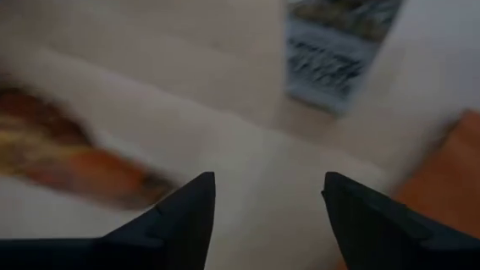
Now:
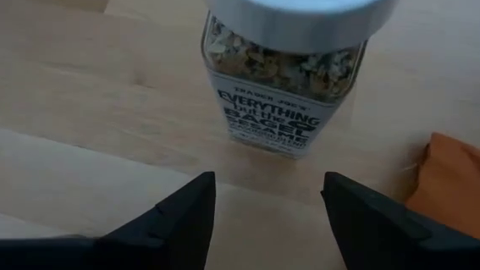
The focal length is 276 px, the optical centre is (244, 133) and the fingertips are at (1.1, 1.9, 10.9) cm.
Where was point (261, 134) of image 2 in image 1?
[314, 84]
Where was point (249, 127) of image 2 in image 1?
[306, 77]
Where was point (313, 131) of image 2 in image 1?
[357, 78]
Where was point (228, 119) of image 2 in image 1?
[290, 71]
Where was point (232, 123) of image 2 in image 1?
[292, 74]
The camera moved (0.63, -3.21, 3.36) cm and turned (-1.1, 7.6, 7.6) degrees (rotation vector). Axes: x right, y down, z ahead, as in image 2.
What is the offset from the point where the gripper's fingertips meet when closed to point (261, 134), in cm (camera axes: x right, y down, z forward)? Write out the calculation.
Match in image 1: (314, 84)
Lens distortion: small
With the camera's turn undone = (314, 84) rotated by (1.1, -7.6, -7.6) degrees = (269, 73)
Disparity in y = 73 − 134 = -61 px
Pixels from centre = 73 − 133 = -60 px
Depth = (focal length × move down − pixels from centre × move ahead) / disparity = (276 × (-3.21) − (-60) × 3.36) / (-61) = (-885.96 − (-201.6)) / (-61) = -684.36 / (-61) = 11.2 cm
Right of the camera = (x − centre x) × depth / focal length = (261 − 244) × 11.2 / 276 = 0.7 cm
Down from the camera = (y − centre y) × depth / focal length = (134 − 133) × 11.2 / 276 = 0.0 cm
From the fingertips = (right, down, depth) − fingertips = (0.7, 0.0, 11.2) − (1.1, 1.9, 10.9) = (-0.4, -1.9, 0.3) cm
Between the fingers? maybe
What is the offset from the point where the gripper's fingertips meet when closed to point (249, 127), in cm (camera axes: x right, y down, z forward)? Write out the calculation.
Match in image 1: (306, 77)
Lens distortion: small
With the camera's turn undone = (306, 77) rotated by (1.1, -7.6, -7.6) degrees = (261, 67)
Disparity in y = 67 − 127 = -60 px
Pixels from centre = 67 − 133 = -66 px
Depth = (focal length × move down − pixels from centre × move ahead) / disparity = (276 × (-3.21) − (-66) × 3.36) / (-60) = (-885.96 − (-221.76)) / (-60) = -664.2 / (-60) = 11.1 cm
Right of the camera = (x − centre x) × depth / focal length = (249 − 244) × 11.1 / 276 = 0.2 cm
Down from the camera = (y − centre y) × depth / focal length = (127 − 133) × 11.1 / 276 = -0.2 cm
From the fingertips = (right, down, depth) − fingertips = (0.2, -0.2, 11.1) − (1.1, 1.9, 10.9) = (-0.9, -2.1, 0.2) cm
Between the fingers? no
